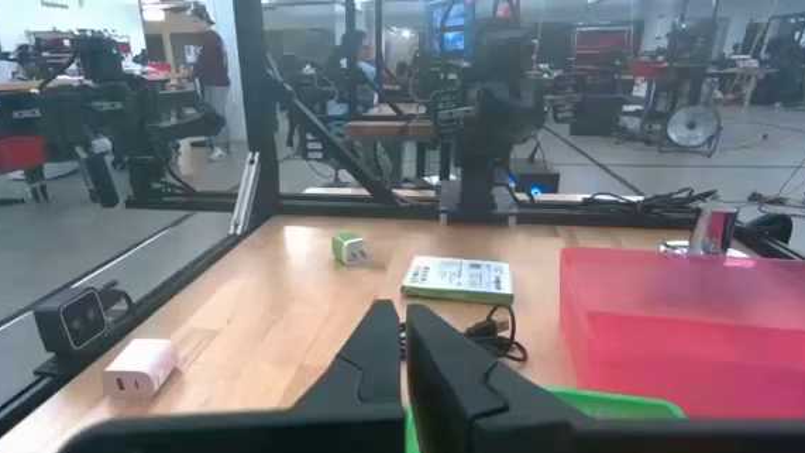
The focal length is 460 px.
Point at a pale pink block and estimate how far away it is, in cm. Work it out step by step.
Position in the image: (141, 369)
Edges: (140, 339), (140, 398)
Apparent size = 398 − 339 = 59 px
Real size ≈ 4.7 cm
Depth = focal length × real size / apparent size = 460 × 4.7 / 59 = 36.6 cm
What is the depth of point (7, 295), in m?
2.156
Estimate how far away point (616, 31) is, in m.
3.675
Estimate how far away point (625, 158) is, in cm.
403.7
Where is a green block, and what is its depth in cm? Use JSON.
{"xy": [350, 247], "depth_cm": 58.6}
